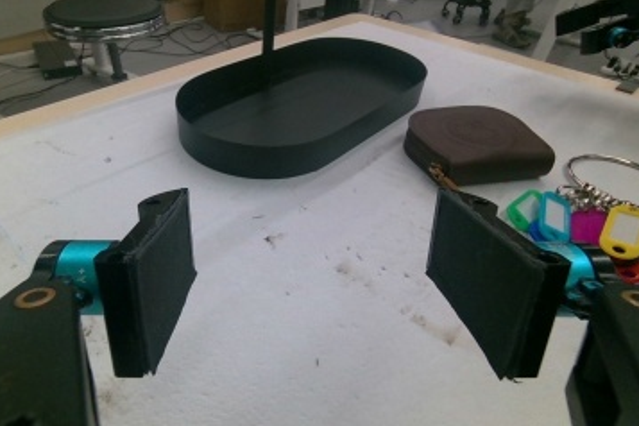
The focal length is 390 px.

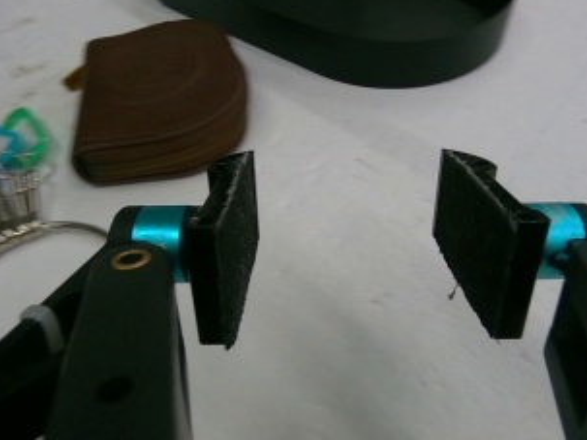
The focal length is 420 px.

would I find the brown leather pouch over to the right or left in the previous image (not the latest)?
Right.

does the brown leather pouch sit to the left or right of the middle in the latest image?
Left.

